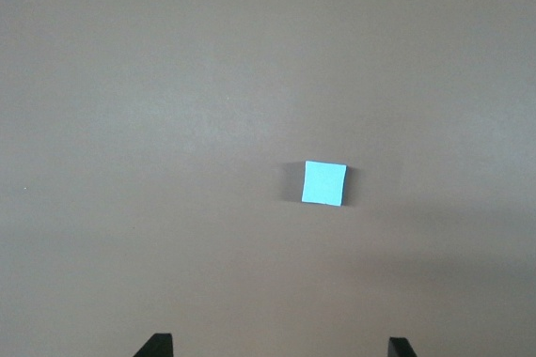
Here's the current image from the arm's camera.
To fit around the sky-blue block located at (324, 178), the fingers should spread 6 centimetres.
